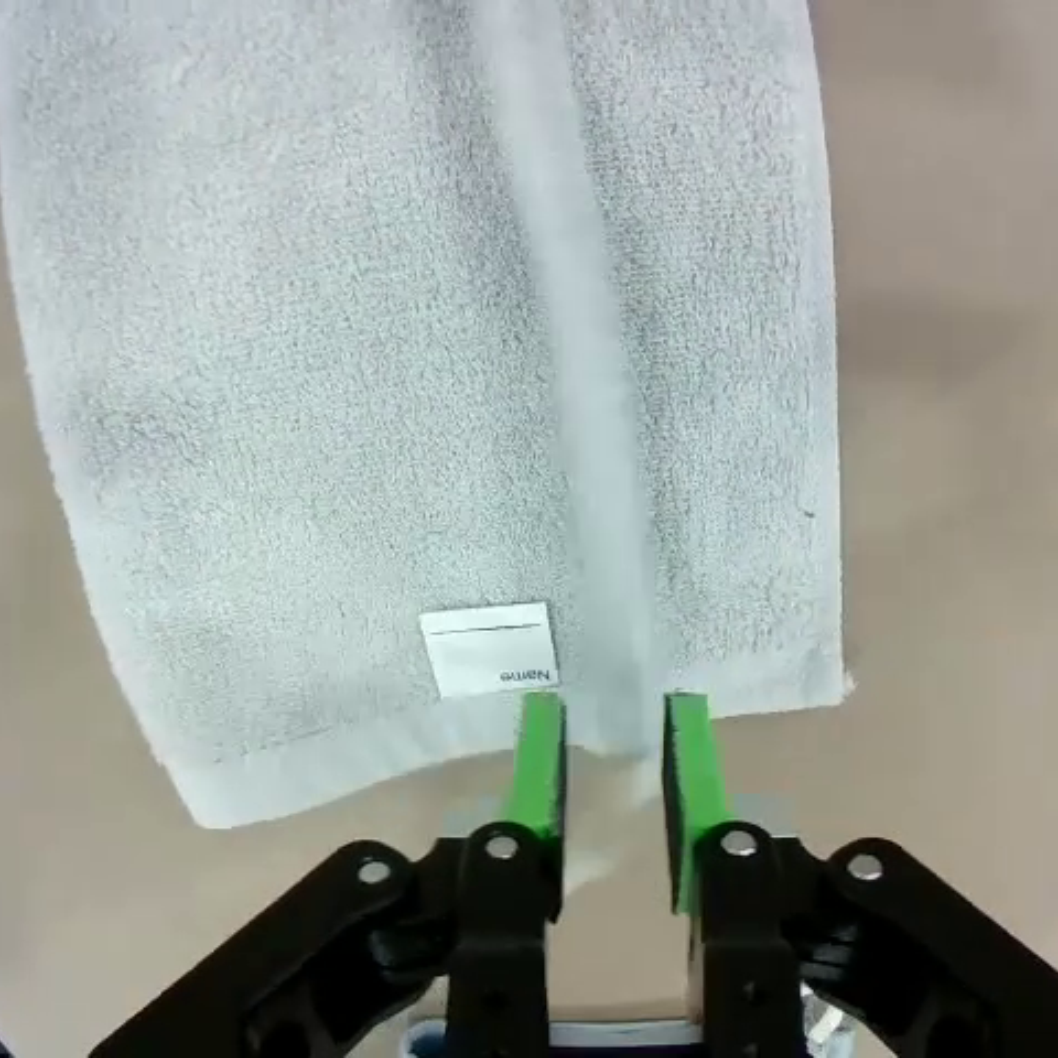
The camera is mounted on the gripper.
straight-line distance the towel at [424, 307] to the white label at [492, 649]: 8.6 cm.
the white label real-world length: 3.2 cm.
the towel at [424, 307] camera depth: 17.0 cm.
